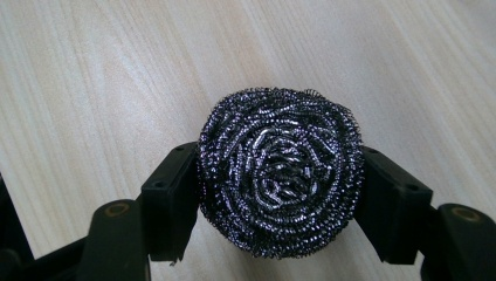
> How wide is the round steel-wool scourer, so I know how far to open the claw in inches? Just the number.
2.0
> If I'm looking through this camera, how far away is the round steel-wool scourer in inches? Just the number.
2.9
